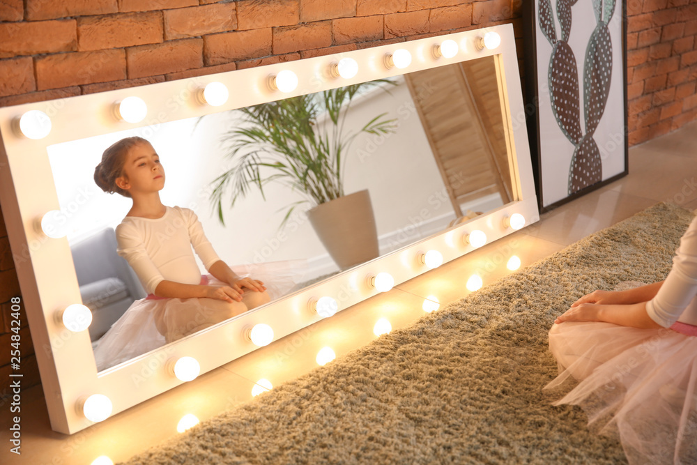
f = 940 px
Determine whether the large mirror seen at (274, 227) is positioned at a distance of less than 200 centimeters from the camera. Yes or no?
no

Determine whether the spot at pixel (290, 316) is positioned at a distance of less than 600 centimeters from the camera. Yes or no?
yes

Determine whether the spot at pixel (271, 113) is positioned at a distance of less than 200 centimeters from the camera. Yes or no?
no

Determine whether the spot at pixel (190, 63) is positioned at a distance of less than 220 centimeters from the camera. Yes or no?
no

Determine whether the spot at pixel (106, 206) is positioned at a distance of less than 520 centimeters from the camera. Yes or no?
yes

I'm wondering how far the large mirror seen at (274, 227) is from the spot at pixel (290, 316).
27 centimeters

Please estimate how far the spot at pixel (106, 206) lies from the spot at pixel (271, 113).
59 centimeters

